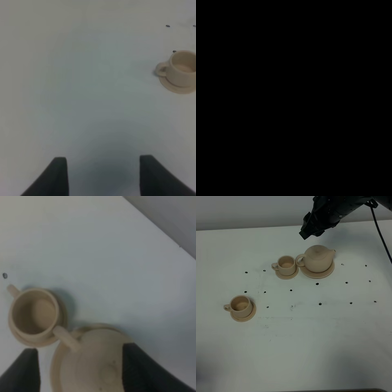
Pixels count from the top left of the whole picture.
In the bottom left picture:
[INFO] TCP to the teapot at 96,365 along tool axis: 8 cm
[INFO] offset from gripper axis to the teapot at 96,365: right 3 cm, down 7 cm
